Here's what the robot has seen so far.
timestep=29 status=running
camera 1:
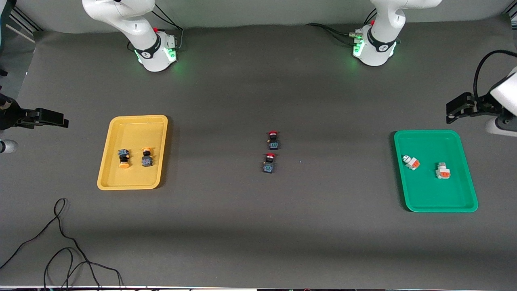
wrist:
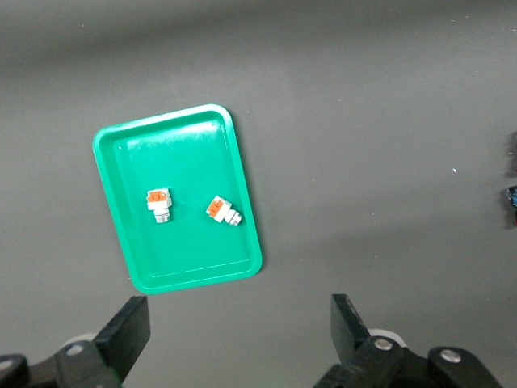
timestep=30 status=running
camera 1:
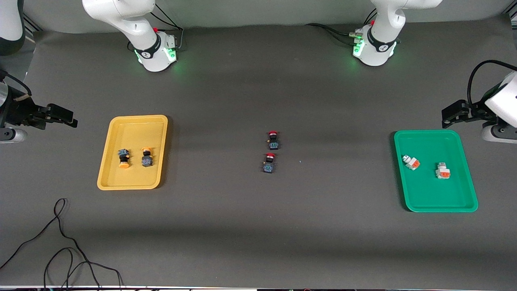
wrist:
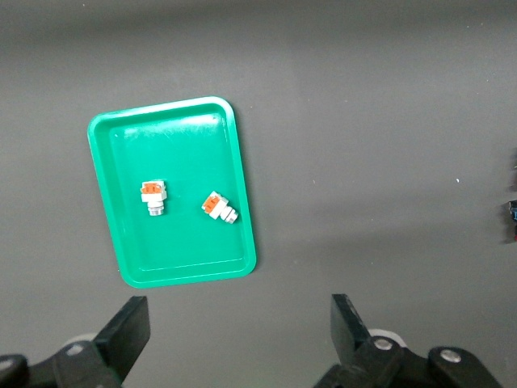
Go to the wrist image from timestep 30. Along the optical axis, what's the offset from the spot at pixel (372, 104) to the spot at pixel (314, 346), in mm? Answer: 96 mm.
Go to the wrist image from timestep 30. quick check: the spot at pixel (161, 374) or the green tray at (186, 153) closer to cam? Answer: The green tray at (186, 153).
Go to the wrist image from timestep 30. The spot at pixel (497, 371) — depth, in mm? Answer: 641 mm.
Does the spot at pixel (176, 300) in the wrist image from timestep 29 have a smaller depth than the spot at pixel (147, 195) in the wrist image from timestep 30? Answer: No.
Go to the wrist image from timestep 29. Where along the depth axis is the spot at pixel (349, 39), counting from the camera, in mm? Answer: 548 mm.
